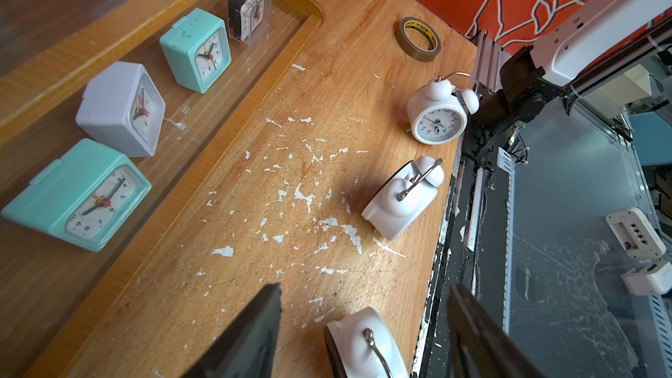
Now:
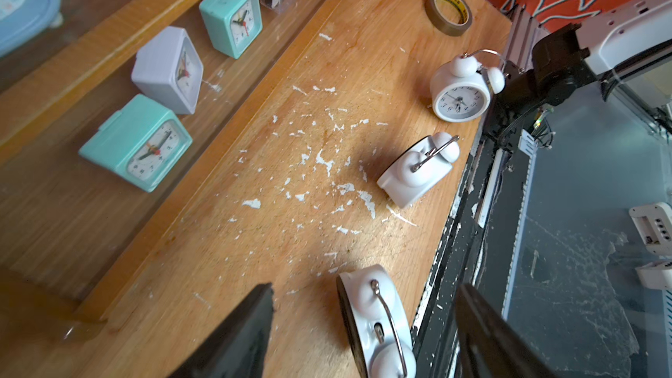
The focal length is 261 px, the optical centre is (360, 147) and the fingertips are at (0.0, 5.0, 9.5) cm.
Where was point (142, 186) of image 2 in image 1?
[87, 246]
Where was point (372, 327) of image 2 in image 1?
out of view
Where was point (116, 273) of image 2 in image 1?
[49, 358]
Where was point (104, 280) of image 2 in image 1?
[34, 370]
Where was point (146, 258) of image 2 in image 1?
[91, 335]
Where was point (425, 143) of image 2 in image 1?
[409, 169]
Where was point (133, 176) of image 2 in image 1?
[74, 236]
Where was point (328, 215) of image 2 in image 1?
[311, 255]
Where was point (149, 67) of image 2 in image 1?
[99, 107]
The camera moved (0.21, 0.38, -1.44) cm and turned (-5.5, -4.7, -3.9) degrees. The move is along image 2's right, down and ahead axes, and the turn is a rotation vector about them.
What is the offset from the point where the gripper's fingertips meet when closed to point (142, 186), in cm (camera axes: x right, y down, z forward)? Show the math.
In image 1: (87, 246)
Lens distortion: small
With the camera's turn undone = (87, 246) rotated by (5.5, 4.7, 3.9) degrees = (130, 196)
Disparity in x = 130 − 142 = -12 px
Pixels from centre = 130 − 360 = -230 px
Depth = (focal length × move right − pixels from centre × move ahead) ÷ disparity = (261 × 0.21 − (-230) × (-1.44)) ÷ (-12) = (54.81 − 331.2) ÷ (-12) = -276.39 ÷ (-12) = 23.0 cm
Right of the camera ≈ -19.3 cm
Down from the camera ≈ 3.2 cm
From the fingertips = (right, down, depth) − fingertips = (-19.3, 3.2, 23.0) − (0.0, 5.0, 9.5) = (-19.3, -1.8, 13.5) cm
If I closed now, would that point be between the fingertips? no
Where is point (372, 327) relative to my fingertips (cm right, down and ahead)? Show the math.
In image 1: out of view, so can't triangulate
Estimated depth ≈ 21.0 cm
Right of the camera ≈ 0.9 cm
Down from the camera ≈ 13.6 cm
From the fingertips = (right, down, depth) − fingertips = (0.9, 13.6, 21.0) − (0.0, 5.0, 9.5) = (0.9, 8.6, 11.5) cm
If I closed now, would that point be between the fingertips? no
